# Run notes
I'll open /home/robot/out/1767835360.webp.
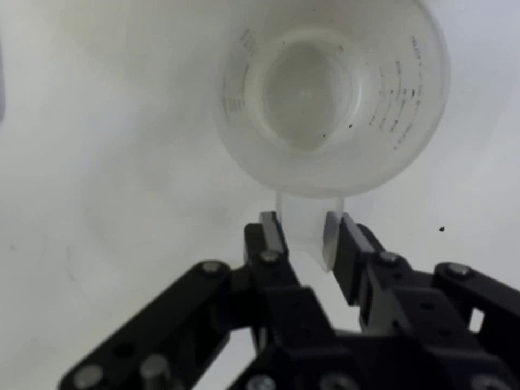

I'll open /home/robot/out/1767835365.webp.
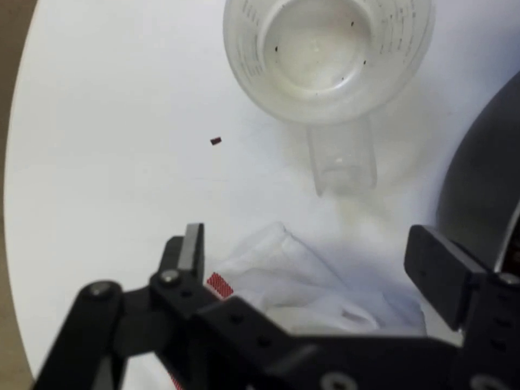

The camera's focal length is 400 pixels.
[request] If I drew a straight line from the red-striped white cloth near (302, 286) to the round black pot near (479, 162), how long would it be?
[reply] roughly 148 mm
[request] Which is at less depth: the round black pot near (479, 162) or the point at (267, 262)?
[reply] the round black pot near (479, 162)
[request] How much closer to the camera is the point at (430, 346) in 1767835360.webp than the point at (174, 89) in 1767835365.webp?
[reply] 182 mm
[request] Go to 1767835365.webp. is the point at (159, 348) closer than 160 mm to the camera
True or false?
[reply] true
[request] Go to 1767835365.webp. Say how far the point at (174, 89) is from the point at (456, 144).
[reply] roughly 185 mm
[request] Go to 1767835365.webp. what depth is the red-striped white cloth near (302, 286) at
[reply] roughly 292 mm
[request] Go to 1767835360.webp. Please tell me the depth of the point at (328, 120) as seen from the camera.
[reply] roughly 238 mm
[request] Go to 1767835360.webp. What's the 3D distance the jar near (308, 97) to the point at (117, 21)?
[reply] roughly 123 mm
